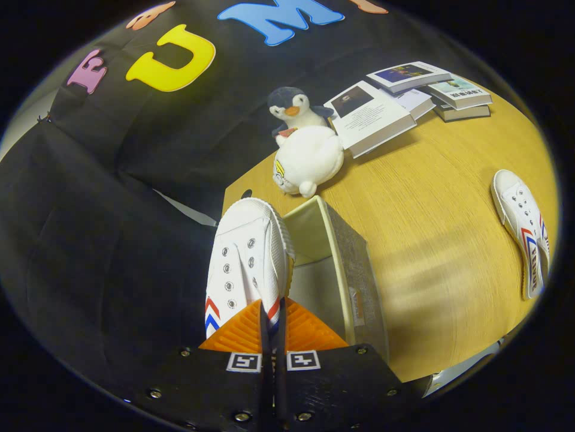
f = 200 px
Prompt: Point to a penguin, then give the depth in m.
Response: <294, 108>, 0.402 m

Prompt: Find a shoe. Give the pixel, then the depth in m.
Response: <243, 264>, 0.149 m

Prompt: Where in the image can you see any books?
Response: <372, 117>

